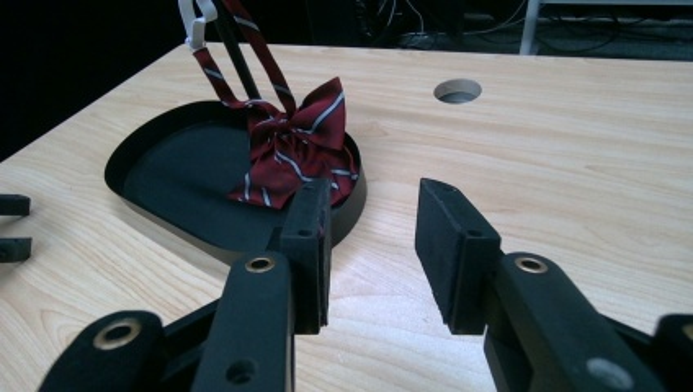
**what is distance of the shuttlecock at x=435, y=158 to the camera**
Not found.

**Tell me the distance from the viewpoint to the black oval tray at x=180, y=170.**
About 15 inches.

